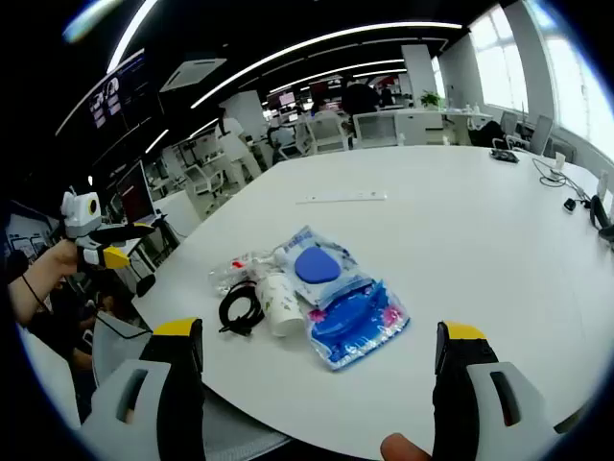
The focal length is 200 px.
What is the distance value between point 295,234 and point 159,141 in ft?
19.413

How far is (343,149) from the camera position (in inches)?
98.07

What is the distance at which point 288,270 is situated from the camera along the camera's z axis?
1.331 ft

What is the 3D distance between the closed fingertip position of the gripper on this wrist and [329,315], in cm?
17.4

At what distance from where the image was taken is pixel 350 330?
25.3cm

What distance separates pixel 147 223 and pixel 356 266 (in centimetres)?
79.3

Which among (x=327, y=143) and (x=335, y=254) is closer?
(x=335, y=254)

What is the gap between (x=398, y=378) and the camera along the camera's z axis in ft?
0.633

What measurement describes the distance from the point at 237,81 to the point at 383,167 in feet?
18.328

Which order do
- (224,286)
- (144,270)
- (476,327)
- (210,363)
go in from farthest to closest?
(144,270)
(224,286)
(210,363)
(476,327)

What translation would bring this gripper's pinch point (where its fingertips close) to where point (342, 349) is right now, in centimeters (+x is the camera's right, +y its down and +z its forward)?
(2.4, 9.6, 11.0)

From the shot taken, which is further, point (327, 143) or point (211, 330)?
point (327, 143)

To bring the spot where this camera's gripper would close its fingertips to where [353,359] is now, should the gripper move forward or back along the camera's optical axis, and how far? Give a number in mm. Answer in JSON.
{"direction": "forward", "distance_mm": 100}

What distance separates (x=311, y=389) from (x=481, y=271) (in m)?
0.337

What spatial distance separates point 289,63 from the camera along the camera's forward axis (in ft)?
12.910

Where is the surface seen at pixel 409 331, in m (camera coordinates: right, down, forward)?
(0.131, 0.137, 0.242)

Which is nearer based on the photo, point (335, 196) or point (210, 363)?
point (210, 363)

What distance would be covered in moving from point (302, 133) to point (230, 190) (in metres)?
1.922

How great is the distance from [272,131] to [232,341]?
11.568 ft

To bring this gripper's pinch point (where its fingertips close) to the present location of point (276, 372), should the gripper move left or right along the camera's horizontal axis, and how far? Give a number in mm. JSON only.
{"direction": "left", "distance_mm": 69}

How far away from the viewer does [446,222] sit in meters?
0.400

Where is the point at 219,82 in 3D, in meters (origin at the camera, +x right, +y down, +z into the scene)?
(-2.348, -3.679, 3.417)

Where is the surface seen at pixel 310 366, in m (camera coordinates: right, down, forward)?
(-0.009, 0.184, 0.241)

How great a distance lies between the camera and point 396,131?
1.717 metres

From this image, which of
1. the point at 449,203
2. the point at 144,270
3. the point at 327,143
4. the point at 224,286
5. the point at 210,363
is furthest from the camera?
the point at 327,143

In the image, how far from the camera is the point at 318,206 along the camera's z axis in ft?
2.009

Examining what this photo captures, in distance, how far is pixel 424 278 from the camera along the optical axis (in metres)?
0.308
